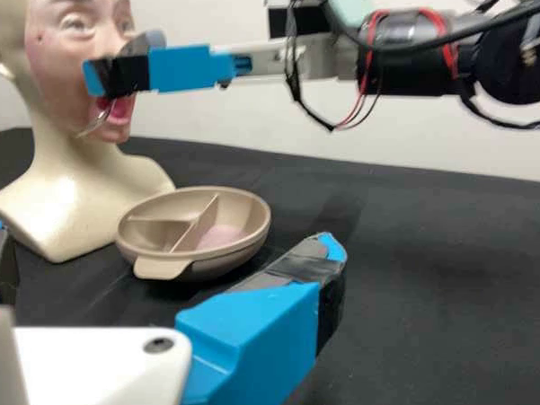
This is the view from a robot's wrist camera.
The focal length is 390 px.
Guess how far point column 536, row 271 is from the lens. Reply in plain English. Point column 536, row 271 is at a depth of 419 mm.
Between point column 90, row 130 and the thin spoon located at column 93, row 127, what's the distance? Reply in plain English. A string stretched from point column 90, row 130 to the thin spoon located at column 93, row 127 would measure 9 mm.
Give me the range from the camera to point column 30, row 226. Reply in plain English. The distance from the camera to point column 30, row 226 comes out to 467 mm.
